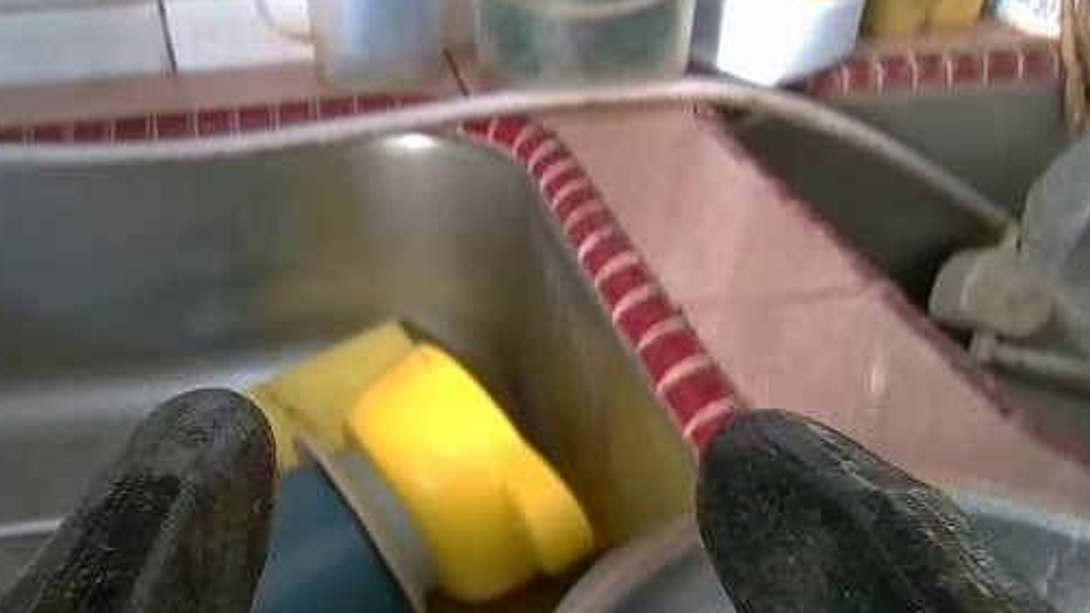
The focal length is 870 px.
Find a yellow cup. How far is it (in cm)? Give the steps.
Position in the image: (500, 520)
Edge pixels: (397, 364), (530, 578)
Apparent span = sqrt((530 - 397)^2 + (578 - 364)^2) = 252 px
Real span ≈ 9.6 cm
Depth = focal length * real span / apparent span = 870 * 9.6 / 252 = 33.1 cm
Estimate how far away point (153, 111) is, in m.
0.42
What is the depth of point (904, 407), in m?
0.23
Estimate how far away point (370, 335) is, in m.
0.47
